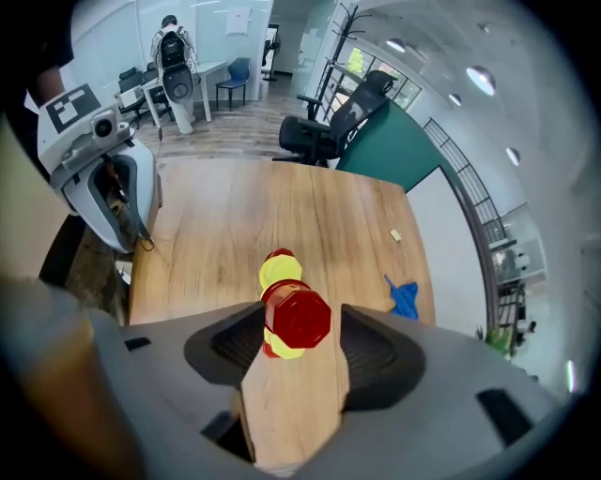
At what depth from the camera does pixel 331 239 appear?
397 mm

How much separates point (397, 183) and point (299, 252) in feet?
2.24

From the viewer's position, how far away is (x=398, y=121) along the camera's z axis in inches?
23.33

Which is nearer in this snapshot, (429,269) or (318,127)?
(429,269)

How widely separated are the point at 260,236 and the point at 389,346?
341mm

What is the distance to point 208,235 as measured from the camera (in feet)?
1.04

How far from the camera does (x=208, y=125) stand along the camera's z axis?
142.9cm

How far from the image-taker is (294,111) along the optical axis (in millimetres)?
2004

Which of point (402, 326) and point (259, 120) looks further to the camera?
point (259, 120)

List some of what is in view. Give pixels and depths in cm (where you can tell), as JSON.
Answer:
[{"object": "yellow cups", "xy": [279, 271], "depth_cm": 18.3}, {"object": "red cup", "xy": [297, 319]}]

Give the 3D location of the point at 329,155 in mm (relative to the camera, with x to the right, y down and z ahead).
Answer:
(217, -697, 1086)

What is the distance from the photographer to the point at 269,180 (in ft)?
1.36

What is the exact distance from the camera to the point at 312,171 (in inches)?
18.54

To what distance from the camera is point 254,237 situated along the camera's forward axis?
0.35 metres

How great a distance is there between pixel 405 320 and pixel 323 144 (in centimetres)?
129.1

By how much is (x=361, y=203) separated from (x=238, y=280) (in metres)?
0.45

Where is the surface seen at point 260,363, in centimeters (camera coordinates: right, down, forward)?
(-9.6, 28.3, 24.8)

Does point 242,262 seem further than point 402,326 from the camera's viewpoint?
Yes
